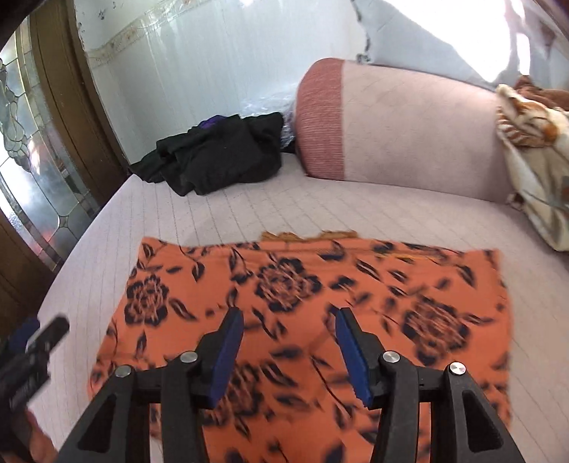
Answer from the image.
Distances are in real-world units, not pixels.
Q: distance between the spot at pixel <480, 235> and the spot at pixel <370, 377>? around 34.5 cm
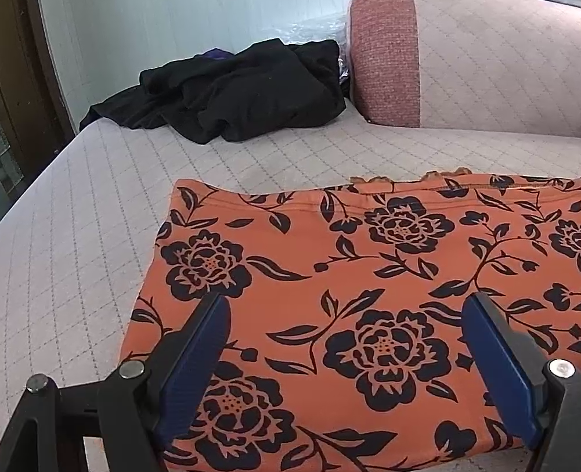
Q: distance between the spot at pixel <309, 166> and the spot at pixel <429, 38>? around 26.8 cm
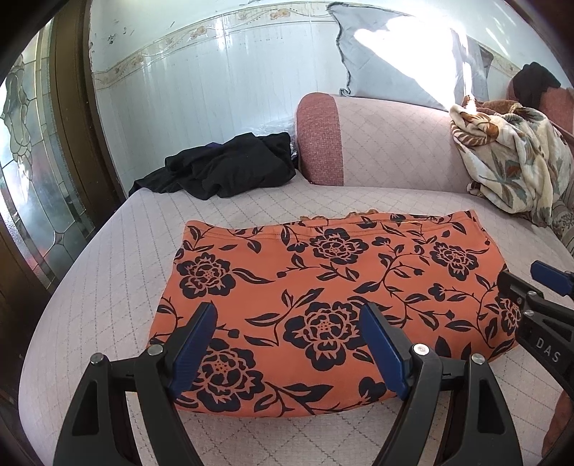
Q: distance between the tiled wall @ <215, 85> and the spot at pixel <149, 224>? around 56.8 cm
